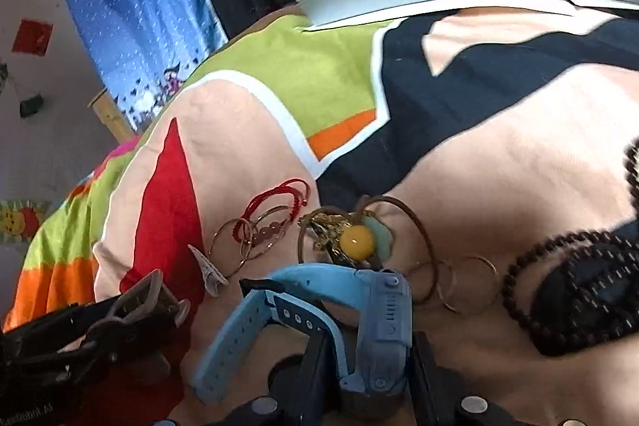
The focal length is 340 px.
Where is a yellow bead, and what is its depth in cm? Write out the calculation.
Position in the image: (356, 241)
Edges: (347, 228), (369, 257)
Size in the image = √((369 − 347)² + (257 − 228)²) = 36 px
Physical size ≈ 1.9 cm
Distance = focal length × physical size ÷ size in the image = 340 × 1.9 ÷ 36 = 17.9 cm
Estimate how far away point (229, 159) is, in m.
0.252
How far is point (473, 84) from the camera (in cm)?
16.6
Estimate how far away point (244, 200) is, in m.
0.239
